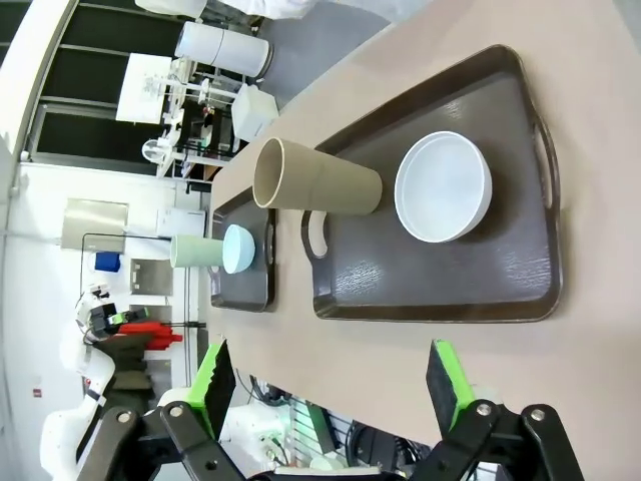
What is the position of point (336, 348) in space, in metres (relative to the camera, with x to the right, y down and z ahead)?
(0.022, 0.159, 0.570)

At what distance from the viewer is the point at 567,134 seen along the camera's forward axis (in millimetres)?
287

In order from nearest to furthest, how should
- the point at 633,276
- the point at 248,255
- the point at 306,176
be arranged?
1. the point at 633,276
2. the point at 306,176
3. the point at 248,255

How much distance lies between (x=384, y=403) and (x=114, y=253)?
409.1 cm

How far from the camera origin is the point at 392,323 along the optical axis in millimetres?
472

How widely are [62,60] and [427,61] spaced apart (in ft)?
15.962

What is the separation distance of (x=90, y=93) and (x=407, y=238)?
15.213 ft

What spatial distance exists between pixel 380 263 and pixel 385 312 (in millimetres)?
69

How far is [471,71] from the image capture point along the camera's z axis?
0.361m

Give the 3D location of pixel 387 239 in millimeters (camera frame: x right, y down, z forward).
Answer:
(87, -11, 484)

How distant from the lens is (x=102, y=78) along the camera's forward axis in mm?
3592

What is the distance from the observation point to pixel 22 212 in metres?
3.159

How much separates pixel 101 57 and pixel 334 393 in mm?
4853

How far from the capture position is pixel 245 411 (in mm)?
963

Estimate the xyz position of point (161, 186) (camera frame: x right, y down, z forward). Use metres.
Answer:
(-1.956, -0.750, 4.129)

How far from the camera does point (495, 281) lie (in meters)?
0.349

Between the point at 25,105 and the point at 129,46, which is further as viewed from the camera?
the point at 129,46

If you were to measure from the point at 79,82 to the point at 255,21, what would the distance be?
2.293 metres

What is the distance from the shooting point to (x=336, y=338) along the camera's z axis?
0.571m

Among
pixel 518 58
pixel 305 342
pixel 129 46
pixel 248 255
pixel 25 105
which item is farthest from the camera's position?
pixel 129 46

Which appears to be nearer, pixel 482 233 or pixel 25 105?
pixel 482 233

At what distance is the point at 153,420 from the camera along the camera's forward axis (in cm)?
9.3

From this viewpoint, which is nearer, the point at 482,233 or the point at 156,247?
the point at 482,233
